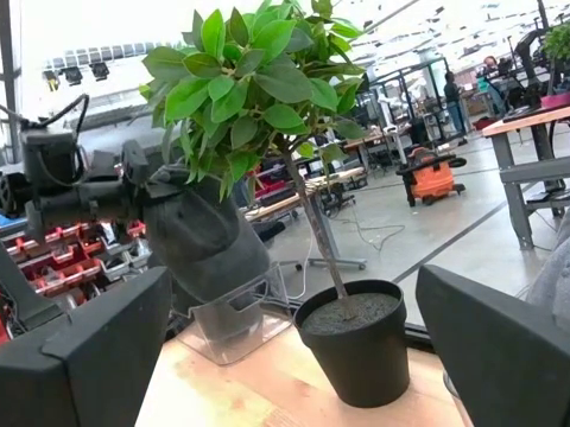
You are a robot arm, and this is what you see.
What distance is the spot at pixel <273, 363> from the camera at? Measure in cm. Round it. 55 cm
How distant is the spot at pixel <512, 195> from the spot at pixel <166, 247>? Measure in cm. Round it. 267 cm
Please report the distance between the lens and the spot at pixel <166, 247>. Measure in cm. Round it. 59 cm
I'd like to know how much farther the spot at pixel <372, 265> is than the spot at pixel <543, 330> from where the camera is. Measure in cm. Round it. 326 cm
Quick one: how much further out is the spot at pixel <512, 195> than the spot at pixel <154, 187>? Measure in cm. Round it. 210 cm
